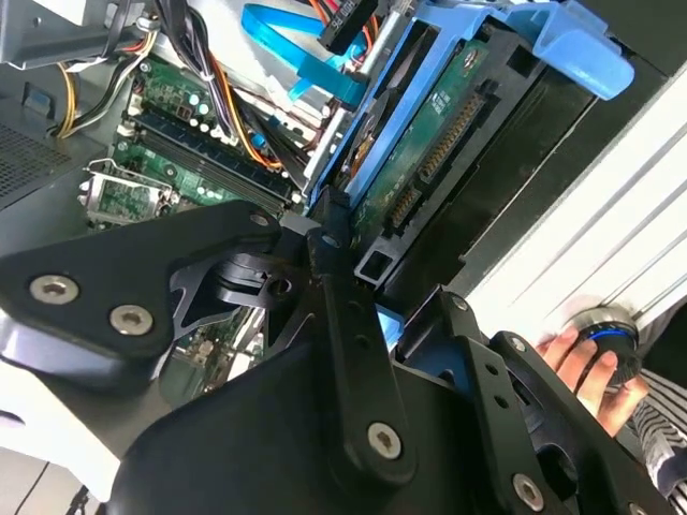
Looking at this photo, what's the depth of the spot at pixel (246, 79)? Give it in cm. Roughly 34.1 centimetres from the viewpoint.
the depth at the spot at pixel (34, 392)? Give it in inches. Maybe 2.5 inches.
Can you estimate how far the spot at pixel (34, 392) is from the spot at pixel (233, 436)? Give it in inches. Close to 1.2 inches.
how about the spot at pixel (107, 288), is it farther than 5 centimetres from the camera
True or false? True.
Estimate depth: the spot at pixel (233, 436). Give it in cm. The depth is 6.3 centimetres.
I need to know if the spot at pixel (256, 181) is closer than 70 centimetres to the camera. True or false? True.
